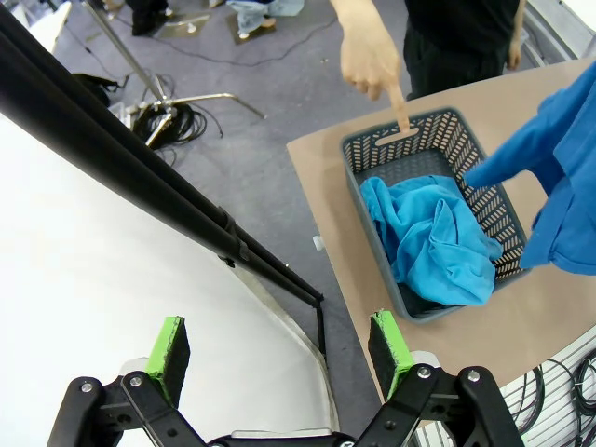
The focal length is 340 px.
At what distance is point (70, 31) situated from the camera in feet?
8.368

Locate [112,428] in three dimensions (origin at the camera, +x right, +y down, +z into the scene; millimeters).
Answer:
(-60, 65, 83)

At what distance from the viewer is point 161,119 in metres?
1.752

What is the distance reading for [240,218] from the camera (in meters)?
1.602

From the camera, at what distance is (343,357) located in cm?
132.8

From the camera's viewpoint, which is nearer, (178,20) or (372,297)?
(372,297)

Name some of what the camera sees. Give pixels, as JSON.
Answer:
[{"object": "grey mesh basket", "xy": [403, 168]}, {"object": "hanging blue shirt", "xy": [560, 177]}]

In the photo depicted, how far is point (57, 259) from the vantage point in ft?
1.446

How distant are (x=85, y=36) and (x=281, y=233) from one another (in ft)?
9.354

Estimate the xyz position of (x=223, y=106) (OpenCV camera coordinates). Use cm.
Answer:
(-43.0, -67.5, 182.6)

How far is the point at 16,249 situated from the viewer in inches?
13.91

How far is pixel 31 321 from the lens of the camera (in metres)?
0.297

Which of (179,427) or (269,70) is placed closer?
(179,427)

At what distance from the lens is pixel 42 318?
320mm

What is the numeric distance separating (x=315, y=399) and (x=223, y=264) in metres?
0.680

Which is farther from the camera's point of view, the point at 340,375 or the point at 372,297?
the point at 340,375

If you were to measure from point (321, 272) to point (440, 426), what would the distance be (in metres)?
0.918

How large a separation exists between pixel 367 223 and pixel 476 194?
217 millimetres
